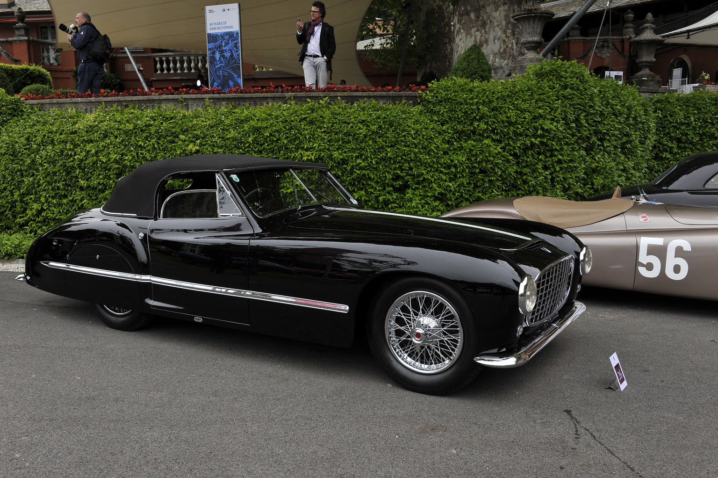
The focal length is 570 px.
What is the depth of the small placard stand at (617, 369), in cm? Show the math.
Edge pixels: (615, 352), (615, 390)
True size ≈ 24.0 cm
Apparent size = 390 - 352 = 38 px
Distance = focal length × true size / apparent size = 570 × 24.0 / 38 = 360.0 cm
